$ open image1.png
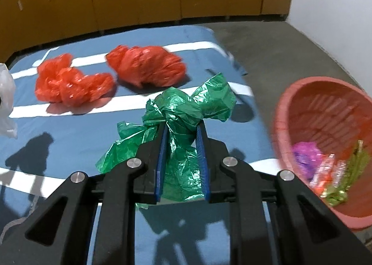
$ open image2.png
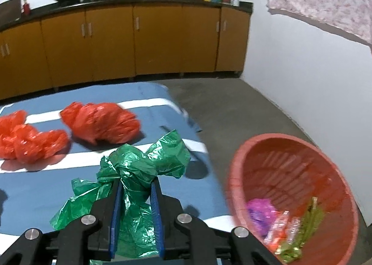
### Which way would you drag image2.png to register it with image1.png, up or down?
up

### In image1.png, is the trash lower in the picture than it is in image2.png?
no

